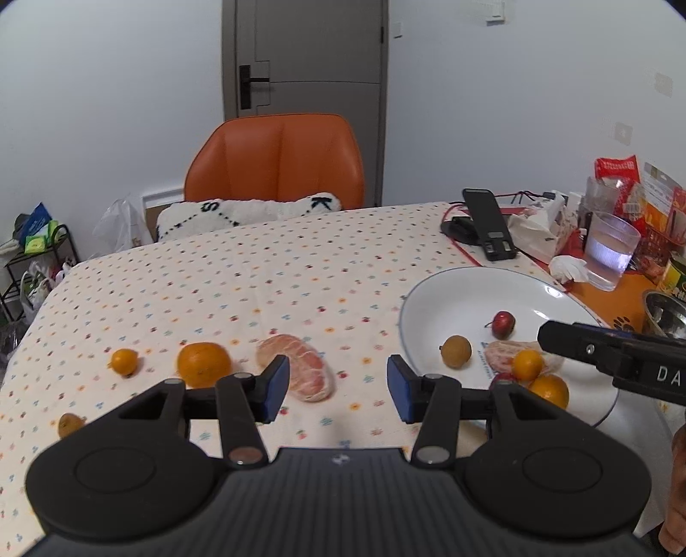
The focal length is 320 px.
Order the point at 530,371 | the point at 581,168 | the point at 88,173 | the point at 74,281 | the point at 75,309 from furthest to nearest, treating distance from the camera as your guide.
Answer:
the point at 88,173 → the point at 581,168 → the point at 74,281 → the point at 75,309 → the point at 530,371

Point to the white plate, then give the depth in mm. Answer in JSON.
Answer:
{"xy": [455, 296], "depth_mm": 300}

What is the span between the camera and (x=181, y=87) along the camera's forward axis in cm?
120.6

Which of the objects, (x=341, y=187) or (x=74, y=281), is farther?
(x=341, y=187)

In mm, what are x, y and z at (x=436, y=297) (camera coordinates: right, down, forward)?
(90, 10, 291)

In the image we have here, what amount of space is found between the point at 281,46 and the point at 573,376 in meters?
1.73

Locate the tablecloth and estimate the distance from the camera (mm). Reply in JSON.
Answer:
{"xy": [257, 291], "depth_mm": 343}

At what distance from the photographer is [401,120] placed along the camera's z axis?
1.50 m

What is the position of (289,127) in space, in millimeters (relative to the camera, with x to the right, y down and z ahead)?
(-136, -420, 764)

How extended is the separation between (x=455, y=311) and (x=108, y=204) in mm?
1795

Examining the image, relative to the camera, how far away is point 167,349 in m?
0.27

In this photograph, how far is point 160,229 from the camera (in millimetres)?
708

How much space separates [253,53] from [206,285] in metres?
1.48

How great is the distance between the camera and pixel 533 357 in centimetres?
20.3

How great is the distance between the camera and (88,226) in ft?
4.45

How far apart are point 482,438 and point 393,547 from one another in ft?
0.65

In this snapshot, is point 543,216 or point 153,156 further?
point 153,156

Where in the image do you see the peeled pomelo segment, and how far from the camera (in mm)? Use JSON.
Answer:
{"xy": [300, 369], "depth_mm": 232}

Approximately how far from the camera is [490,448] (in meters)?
0.06

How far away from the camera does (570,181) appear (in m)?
0.72
